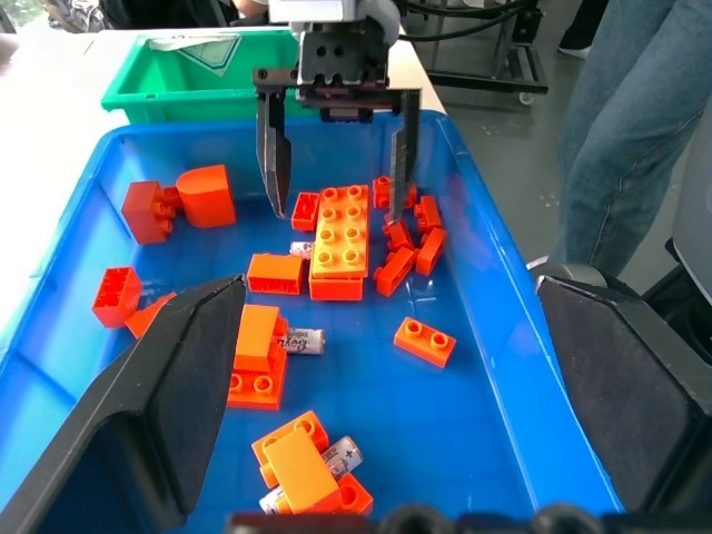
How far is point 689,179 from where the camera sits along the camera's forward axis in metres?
0.234

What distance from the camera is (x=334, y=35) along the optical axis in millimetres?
220

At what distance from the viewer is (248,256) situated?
29.2 cm

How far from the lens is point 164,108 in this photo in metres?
0.303

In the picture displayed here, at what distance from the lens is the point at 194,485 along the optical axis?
0.232ft

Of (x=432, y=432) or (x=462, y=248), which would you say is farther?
(x=462, y=248)

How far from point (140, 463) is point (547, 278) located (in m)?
0.083

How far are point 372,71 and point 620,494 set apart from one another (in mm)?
215

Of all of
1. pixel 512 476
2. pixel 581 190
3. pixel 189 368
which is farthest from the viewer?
pixel 581 190

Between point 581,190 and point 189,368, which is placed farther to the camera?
point 581,190

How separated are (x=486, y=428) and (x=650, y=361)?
0.545 feet

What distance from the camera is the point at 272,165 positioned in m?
0.261

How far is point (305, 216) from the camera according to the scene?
0.304m

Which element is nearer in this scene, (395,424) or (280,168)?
(395,424)

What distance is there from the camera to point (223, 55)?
0.389 m

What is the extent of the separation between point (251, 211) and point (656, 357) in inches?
11.34

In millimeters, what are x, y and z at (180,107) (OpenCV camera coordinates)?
(-120, -111, 301)

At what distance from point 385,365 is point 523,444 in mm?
78

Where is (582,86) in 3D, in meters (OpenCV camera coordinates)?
(0.445, -0.354, 0.847)

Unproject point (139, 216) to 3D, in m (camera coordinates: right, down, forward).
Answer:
(-0.138, -0.033, 0.280)

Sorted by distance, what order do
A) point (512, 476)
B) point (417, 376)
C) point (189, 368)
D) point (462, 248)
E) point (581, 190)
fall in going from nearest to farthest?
1. point (189, 368)
2. point (512, 476)
3. point (417, 376)
4. point (462, 248)
5. point (581, 190)

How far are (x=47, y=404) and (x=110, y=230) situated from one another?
0.374 feet

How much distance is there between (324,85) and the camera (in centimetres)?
22.9
